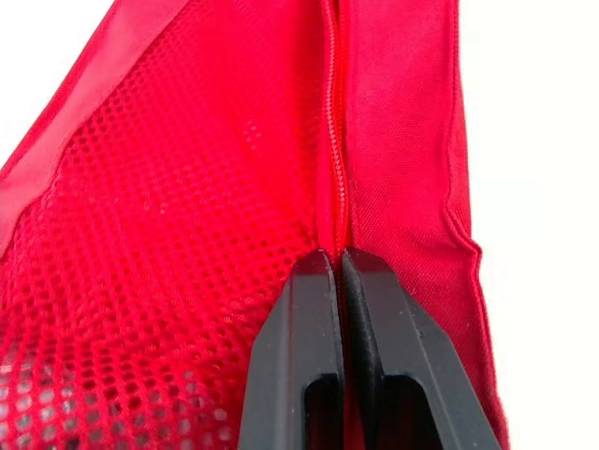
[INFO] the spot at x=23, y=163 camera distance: 14.4 cm.
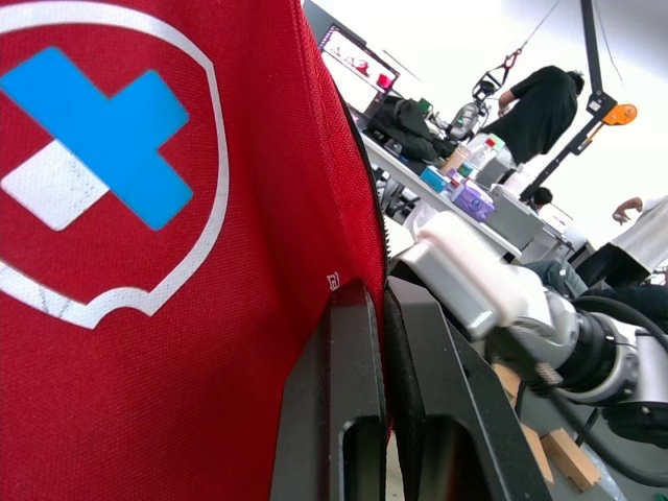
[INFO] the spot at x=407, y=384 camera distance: 6.6 cm.
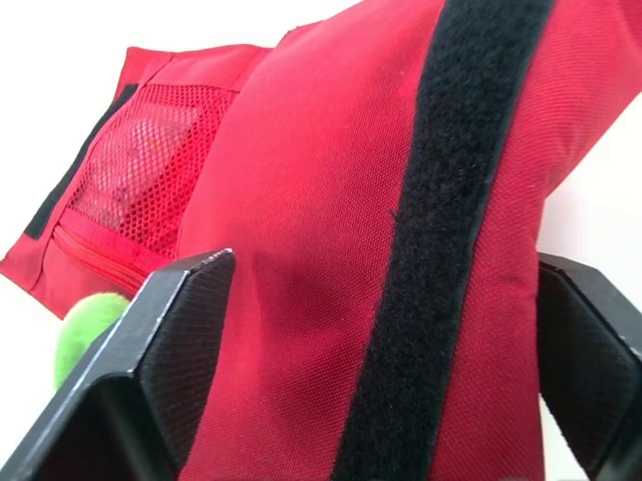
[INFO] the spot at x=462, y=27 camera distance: 7.8 cm.
